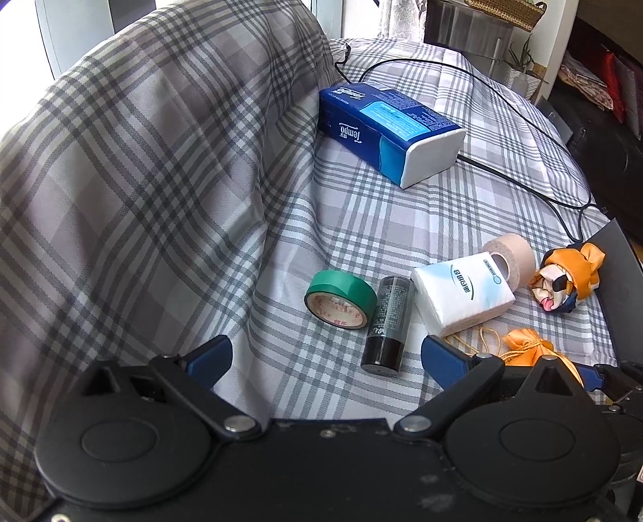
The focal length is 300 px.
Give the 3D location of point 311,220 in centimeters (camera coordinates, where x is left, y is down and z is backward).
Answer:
(1.6, -3.9, -25.5)

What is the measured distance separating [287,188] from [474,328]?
206mm

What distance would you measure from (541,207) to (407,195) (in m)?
0.185

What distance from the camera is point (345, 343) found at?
0.213m

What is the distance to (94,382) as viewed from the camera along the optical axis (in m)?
0.066

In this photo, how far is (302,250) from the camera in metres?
0.240

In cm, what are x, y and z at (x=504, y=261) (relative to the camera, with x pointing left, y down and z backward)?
(-14.4, -0.4, -21.9)

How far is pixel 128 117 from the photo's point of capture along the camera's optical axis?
0.441 feet

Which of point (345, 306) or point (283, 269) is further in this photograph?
point (283, 269)

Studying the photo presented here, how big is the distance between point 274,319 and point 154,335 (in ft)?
0.296

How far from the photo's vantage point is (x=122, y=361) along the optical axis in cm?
13.8

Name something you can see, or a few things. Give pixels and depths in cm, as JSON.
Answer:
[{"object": "black cylinder", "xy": [388, 321], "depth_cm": 19.7}, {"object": "green tape roll", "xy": [340, 299], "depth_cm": 19.0}]

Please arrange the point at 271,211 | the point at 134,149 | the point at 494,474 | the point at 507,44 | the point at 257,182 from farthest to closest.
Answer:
the point at 507,44 > the point at 271,211 > the point at 257,182 > the point at 134,149 > the point at 494,474

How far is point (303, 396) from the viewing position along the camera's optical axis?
0.190 meters

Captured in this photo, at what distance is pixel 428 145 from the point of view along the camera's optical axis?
0.270 meters

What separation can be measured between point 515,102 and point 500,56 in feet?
1.152

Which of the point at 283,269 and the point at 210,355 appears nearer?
the point at 210,355

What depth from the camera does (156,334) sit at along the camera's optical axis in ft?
0.561
